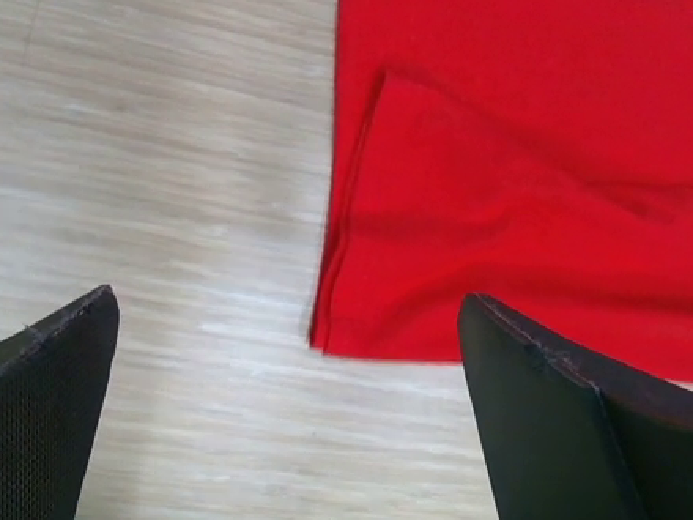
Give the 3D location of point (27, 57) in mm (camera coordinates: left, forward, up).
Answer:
(154, 283, 98)

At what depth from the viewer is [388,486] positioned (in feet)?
1.200

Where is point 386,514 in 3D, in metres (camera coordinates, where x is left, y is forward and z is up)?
(-0.023, 0.369, -0.148)

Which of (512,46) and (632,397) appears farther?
(512,46)

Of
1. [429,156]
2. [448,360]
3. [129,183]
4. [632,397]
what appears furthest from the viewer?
[448,360]

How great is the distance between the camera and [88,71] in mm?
291

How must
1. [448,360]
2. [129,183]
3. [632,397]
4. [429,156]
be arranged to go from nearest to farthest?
[632,397]
[129,183]
[429,156]
[448,360]

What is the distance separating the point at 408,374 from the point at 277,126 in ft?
0.511

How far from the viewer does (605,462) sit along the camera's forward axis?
0.279ft

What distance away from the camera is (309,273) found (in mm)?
333

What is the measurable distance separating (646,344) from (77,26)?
14.22 inches

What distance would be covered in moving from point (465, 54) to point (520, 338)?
246 millimetres

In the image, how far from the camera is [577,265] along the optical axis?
14.18 inches

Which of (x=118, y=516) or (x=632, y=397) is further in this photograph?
(x=118, y=516)

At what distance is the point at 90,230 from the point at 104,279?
0.085 ft

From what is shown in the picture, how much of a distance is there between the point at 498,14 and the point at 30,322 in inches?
11.48

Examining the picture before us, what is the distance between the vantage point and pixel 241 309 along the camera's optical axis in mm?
328

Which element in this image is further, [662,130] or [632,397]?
[662,130]

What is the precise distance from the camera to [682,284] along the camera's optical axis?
37.7 cm

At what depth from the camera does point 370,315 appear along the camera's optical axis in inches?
13.39

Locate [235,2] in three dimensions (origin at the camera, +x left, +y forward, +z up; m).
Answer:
(0.056, 0.300, 0.129)

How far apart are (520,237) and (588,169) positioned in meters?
0.054

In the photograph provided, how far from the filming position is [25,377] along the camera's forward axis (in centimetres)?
9.6
